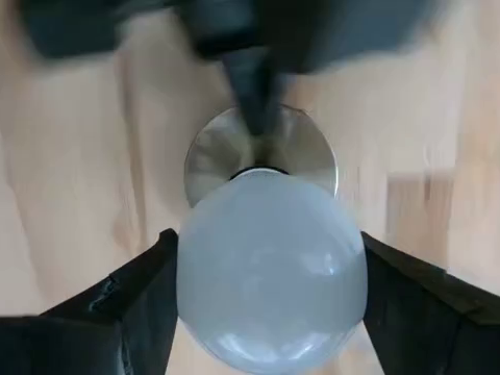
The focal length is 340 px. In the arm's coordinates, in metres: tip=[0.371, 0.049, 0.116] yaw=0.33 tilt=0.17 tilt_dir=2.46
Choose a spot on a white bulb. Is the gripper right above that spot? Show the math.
White bulb: pixel (273, 264)
Where the gripper would land: (267, 247)
Error right in the image ≈ 0.001 m
Error up in the image ≈ 0.005 m (measured parallel to the ground, though from here the point appears below the landing spot)
Image right, in the arm's axes = (cos(yaw), sin(yaw)) = (cos(0.33), sin(0.33)) = (0.946, 0.324)
Image up, in the arm's axes = (-sin(yaw), cos(yaw)) = (-0.324, 0.946)
Move = error right × image right + error up × image up = 0.001 × (0.946, 0.324) + 0.005 × (-0.324, 0.946) = (-0.001, 0.005) m
New position = tip + move = (0.371, 0.049) + (-0.001, 0.005) = (0.370, 0.054) m
Distance to move = √((-0.001)² + 0.005²) = 0.005 m
Lined up (within 0.02 m)? 0.005 < 0.02, so yes
